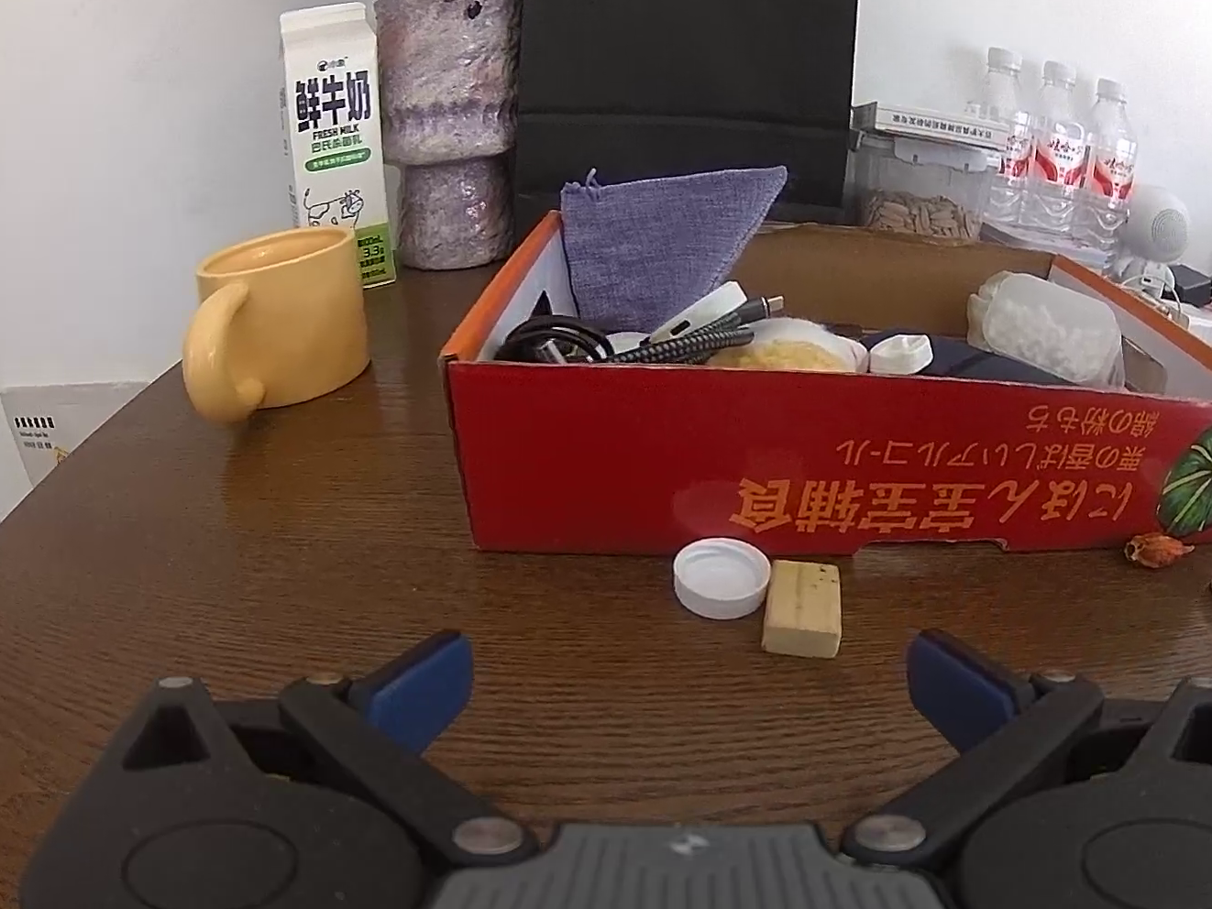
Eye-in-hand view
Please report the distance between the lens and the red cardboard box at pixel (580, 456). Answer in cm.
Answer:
The depth is 20.5 centimetres.
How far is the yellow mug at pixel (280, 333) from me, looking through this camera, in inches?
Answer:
The camera is 11.6 inches from the yellow mug at pixel (280, 333).
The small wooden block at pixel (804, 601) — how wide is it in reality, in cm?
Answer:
About 2.2 centimetres, judging by the image.
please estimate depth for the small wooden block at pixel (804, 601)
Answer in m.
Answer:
Estimated at 0.198 metres.
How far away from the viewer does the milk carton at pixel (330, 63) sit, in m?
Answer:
The depth is 0.384 metres.
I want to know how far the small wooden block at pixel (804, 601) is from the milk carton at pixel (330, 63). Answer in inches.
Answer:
About 19.0 inches apart.
